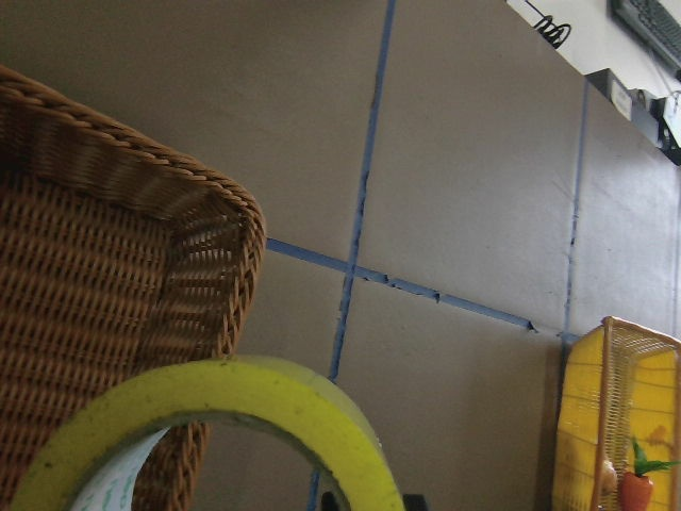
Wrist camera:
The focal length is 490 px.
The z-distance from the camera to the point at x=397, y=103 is forty-nine centimetres.
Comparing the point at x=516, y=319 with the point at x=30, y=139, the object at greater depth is the point at x=516, y=319.
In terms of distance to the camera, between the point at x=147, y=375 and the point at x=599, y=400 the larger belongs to the point at x=599, y=400.
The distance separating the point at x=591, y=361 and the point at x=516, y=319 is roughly fourteen centimetres.
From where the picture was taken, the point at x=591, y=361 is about sixty-four centimetres away.
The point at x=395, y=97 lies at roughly forty-nine centimetres from the camera.
